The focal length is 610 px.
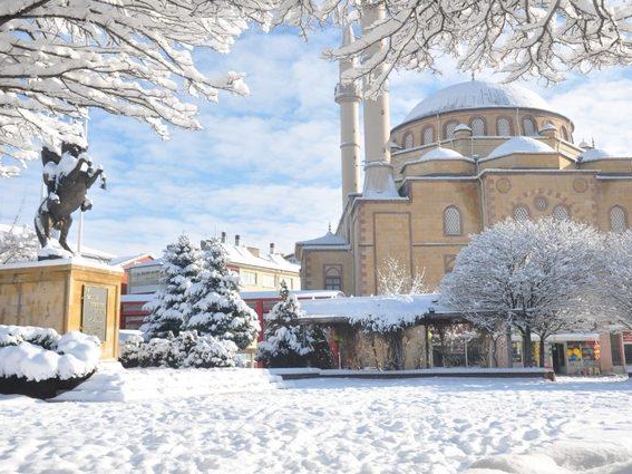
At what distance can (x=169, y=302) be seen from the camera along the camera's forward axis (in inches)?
1026

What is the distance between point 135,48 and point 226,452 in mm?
3819

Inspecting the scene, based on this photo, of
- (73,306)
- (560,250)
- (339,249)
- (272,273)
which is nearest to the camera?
(73,306)

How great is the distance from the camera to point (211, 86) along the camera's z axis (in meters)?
6.29

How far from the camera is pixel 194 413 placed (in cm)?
835

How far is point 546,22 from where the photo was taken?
4.92 meters

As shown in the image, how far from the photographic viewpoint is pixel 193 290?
2510 cm

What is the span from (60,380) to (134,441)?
15.8 ft

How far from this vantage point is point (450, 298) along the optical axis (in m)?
23.3

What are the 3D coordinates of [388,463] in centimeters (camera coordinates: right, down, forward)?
(61, 190, 512)

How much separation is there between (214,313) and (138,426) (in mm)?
17728

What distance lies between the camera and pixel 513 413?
8.75 metres

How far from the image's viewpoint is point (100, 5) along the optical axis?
5.14 meters

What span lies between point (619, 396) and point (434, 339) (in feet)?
71.2

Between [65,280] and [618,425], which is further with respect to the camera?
[65,280]

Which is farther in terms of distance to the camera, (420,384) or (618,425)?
(420,384)

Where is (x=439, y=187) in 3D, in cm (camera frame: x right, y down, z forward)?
(850, -337, 4184)

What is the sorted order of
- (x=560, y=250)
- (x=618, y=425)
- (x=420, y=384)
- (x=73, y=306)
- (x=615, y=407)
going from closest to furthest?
(x=618, y=425)
(x=615, y=407)
(x=73, y=306)
(x=420, y=384)
(x=560, y=250)

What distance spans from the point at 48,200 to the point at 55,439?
7444 mm

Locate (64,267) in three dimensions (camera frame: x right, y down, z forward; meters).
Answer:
(-4.73, 0.57, 11.46)

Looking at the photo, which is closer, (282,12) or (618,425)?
(282,12)

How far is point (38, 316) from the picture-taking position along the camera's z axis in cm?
1160

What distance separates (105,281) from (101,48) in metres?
7.42
